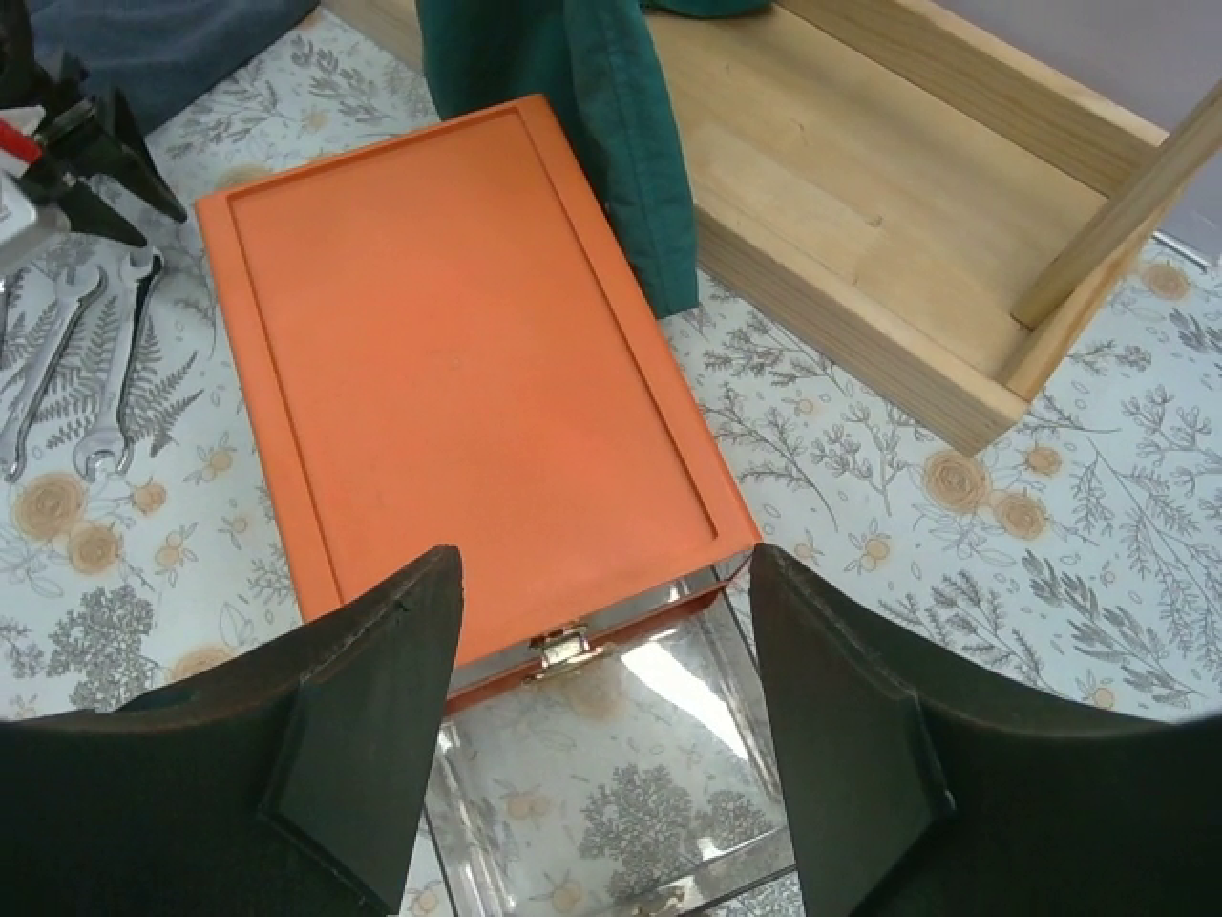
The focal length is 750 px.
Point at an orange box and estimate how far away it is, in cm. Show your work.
Position in the image: (461, 373)
Edge pixels: (264, 465), (665, 340)
Size in pixels = sqrt((665 - 264)^2 + (465 - 340)^2) = 420 px
Actual size ≈ 16.1 cm
Depth = focal length * actual size / size in pixels = 750 * 16.1 / 420 = 28.8 cm
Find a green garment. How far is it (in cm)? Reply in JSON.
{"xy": [583, 52], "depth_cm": 29.6}
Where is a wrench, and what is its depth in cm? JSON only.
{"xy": [104, 440], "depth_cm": 44.1}
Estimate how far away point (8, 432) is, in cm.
44.2
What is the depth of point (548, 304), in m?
0.307
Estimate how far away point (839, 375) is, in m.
0.460
